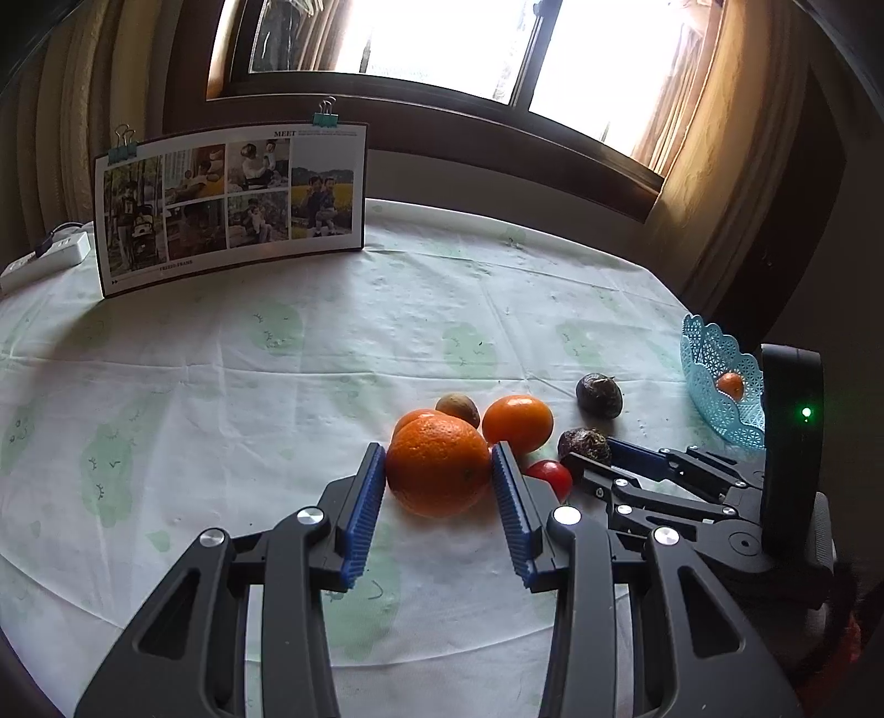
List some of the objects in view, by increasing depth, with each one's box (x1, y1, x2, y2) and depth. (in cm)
1. brown round nut: [435, 393, 481, 429], 19.7 cm
2. photo calendar board: [94, 123, 367, 297], 23.3 cm
3. dark brown round fruit: [576, 373, 623, 419], 24.2 cm
4. teal binder clip: [312, 96, 338, 128], 26.1 cm

